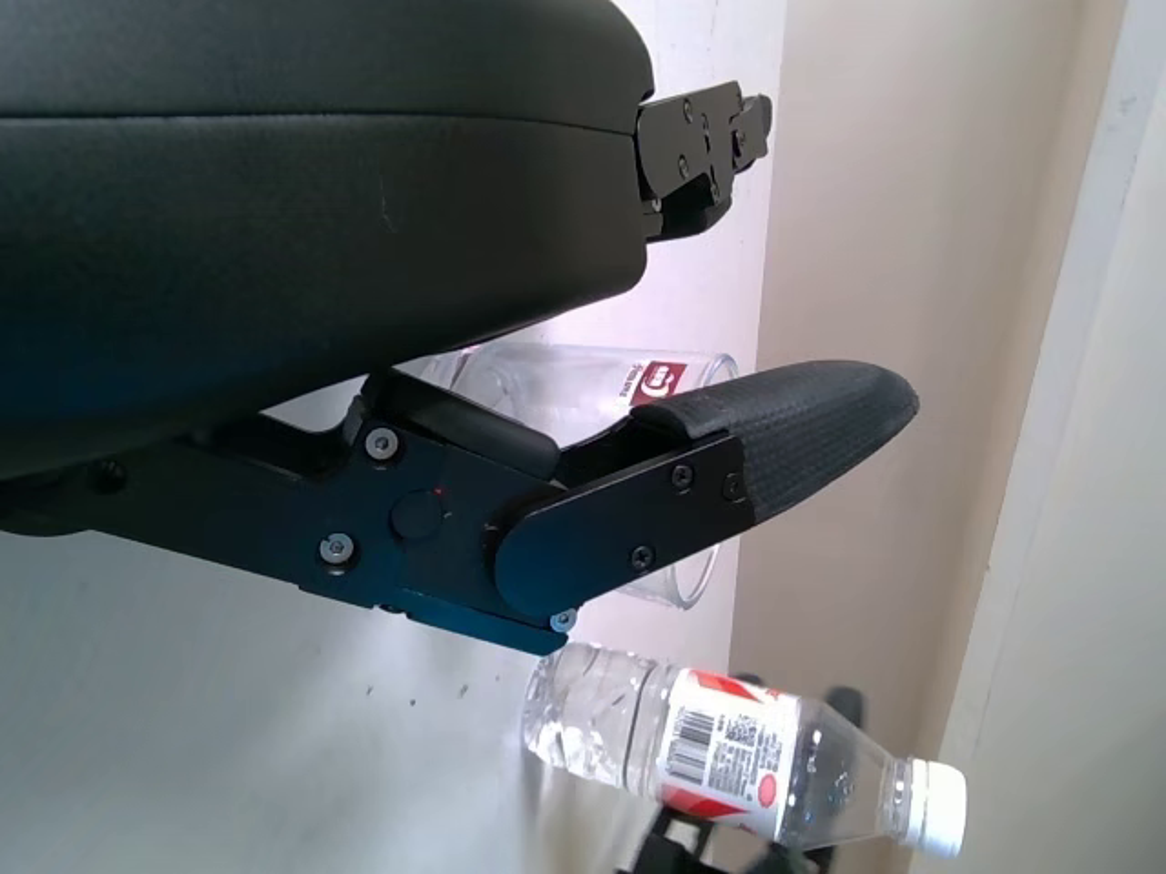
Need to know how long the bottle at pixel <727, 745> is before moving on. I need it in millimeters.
around 183 mm
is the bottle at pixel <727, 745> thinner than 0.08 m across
yes
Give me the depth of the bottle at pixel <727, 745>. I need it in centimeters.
around 28.9 cm
